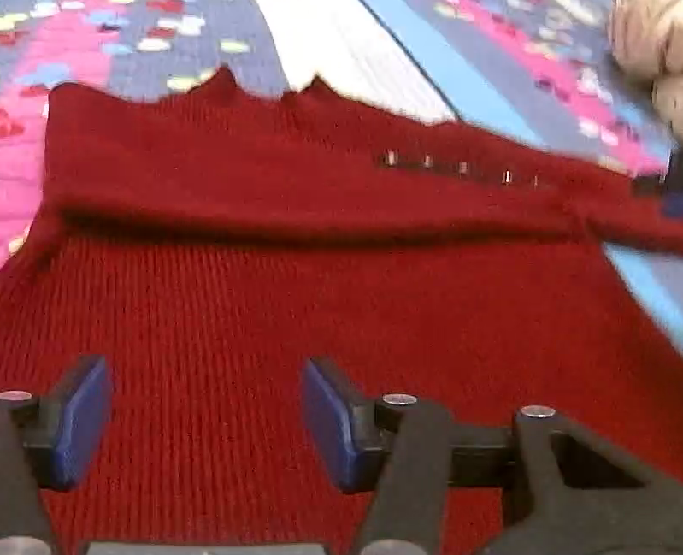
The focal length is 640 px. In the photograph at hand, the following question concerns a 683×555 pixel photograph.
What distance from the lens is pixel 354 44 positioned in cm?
85.7

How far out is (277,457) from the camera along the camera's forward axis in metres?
0.318

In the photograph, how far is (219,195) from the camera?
450 millimetres

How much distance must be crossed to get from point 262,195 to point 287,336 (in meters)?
0.128

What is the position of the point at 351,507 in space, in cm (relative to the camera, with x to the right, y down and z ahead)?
(0.9, 11.4, 30.4)

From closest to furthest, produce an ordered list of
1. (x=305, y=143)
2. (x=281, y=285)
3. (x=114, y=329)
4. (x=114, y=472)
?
1. (x=114, y=472)
2. (x=114, y=329)
3. (x=281, y=285)
4. (x=305, y=143)

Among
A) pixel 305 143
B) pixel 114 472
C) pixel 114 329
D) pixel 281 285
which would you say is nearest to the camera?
pixel 114 472

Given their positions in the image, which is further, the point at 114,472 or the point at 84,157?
the point at 84,157

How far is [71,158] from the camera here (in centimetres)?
43.3

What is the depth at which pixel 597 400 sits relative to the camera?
0.399m

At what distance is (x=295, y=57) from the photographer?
76.7 centimetres

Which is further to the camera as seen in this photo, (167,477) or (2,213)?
(2,213)

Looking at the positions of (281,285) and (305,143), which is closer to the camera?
(281,285)

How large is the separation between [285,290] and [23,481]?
0.344m

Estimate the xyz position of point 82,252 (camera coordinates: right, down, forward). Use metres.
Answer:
(-0.170, -0.015, 0.397)

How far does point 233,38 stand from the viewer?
785 mm

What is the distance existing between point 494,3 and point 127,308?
3.807 feet

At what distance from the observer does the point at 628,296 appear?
486 mm

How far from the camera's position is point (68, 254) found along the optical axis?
1.290ft

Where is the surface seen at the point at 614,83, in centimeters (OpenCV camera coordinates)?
(49.3, -32.0, 101.4)

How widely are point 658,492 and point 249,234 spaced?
38.3 centimetres

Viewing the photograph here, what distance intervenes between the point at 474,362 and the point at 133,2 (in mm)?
727

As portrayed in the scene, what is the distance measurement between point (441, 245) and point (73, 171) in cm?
28.0
